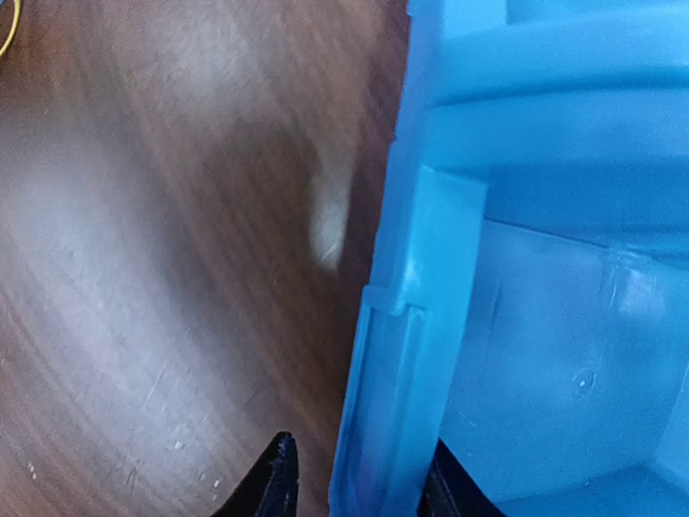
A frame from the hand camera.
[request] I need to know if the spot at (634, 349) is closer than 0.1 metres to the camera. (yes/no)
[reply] no
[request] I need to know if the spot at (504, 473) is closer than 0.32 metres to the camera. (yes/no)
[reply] yes
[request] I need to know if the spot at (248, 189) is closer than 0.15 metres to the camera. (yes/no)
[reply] yes
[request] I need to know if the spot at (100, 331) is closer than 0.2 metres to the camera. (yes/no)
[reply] yes
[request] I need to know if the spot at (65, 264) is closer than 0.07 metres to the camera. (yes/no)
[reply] no
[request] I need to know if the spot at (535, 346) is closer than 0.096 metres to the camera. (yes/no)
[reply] no
